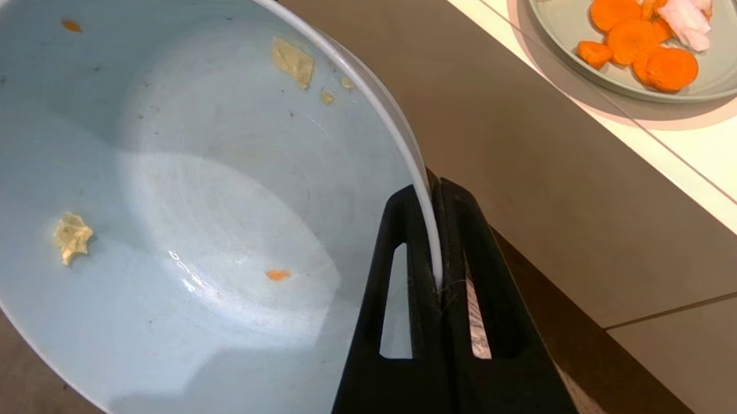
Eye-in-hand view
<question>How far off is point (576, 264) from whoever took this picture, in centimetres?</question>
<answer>53.2 centimetres</answer>
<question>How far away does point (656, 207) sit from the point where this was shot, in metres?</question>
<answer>0.367 metres</answer>
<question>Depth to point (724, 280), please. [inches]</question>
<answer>14.3 inches</answer>
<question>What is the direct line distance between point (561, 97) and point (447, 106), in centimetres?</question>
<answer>15.6 centimetres</answer>
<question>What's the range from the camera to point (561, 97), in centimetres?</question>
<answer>36.3 centimetres</answer>
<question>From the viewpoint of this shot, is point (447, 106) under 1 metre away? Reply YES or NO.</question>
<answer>YES</answer>
